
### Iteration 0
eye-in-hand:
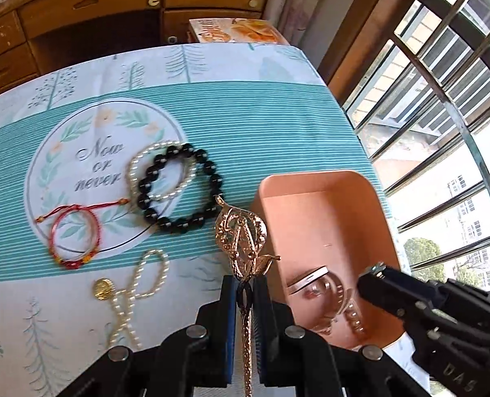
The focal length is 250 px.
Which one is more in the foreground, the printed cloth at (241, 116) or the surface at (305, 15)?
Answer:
the printed cloth at (241, 116)
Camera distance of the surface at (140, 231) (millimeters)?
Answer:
220 mm
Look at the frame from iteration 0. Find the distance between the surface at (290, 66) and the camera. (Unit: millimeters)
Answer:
372 mm
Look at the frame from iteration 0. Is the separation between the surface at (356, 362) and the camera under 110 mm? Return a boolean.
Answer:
true

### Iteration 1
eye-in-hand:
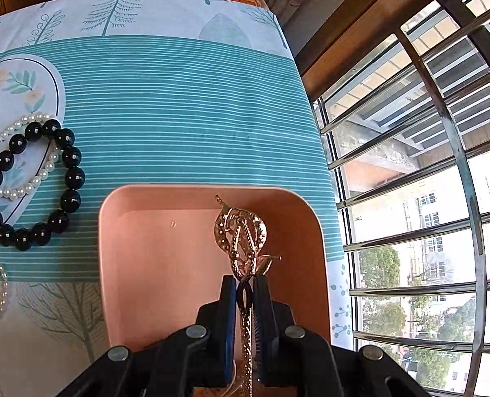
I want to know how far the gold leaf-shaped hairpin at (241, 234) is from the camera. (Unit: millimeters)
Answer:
128 mm

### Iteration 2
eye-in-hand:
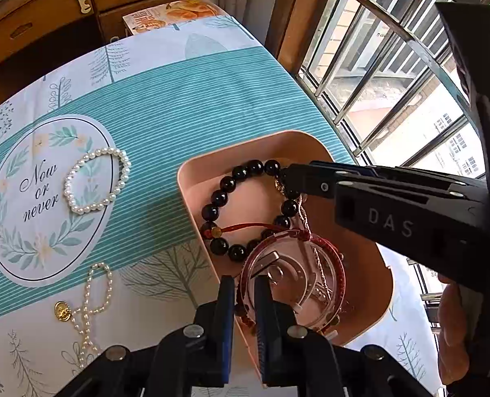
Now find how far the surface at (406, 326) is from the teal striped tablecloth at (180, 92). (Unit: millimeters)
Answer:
370 mm
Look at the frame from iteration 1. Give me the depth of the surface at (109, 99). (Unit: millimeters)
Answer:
171 mm
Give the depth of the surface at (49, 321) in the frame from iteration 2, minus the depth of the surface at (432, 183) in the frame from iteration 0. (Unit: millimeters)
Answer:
-1319 mm
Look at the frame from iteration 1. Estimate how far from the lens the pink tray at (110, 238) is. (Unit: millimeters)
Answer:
123 mm
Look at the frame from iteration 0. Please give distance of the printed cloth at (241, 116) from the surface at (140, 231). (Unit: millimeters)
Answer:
181 mm
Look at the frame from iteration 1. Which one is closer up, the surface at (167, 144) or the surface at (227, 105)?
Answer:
the surface at (167, 144)
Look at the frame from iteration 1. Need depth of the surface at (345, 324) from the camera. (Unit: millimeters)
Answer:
194 mm
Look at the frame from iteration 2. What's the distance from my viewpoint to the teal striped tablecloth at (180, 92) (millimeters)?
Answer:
271 mm
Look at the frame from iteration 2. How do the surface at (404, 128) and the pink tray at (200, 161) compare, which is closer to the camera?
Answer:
the pink tray at (200, 161)
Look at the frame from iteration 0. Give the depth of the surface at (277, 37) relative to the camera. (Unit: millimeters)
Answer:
592 mm
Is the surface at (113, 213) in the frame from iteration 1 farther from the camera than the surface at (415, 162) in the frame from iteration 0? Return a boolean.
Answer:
false
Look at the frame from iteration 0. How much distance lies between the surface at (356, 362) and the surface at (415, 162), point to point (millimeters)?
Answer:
1729 mm
